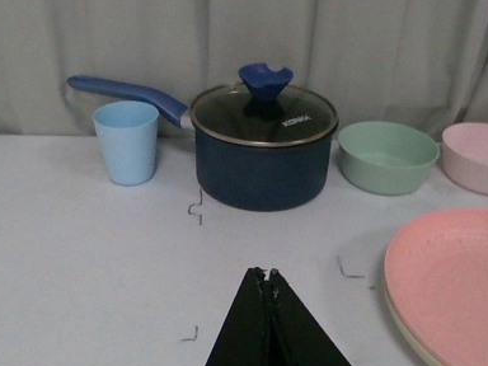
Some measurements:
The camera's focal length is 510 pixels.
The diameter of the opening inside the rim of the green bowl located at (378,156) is 11.2 cm.
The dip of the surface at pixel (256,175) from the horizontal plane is 84°.
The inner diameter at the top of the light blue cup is 7.0 cm.
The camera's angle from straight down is 57°.
